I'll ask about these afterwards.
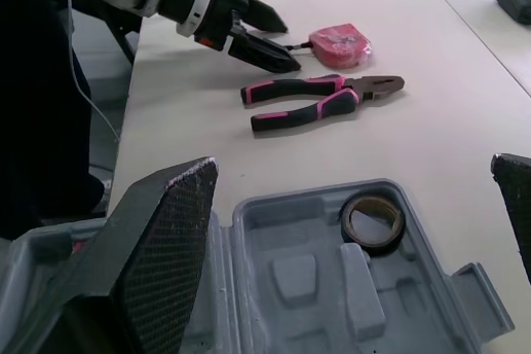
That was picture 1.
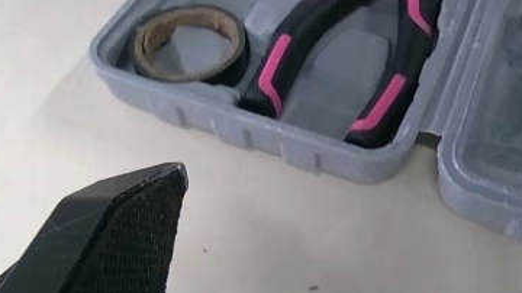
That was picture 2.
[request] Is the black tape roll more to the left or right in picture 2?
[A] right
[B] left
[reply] B
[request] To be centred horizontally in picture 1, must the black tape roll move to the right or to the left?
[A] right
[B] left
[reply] B
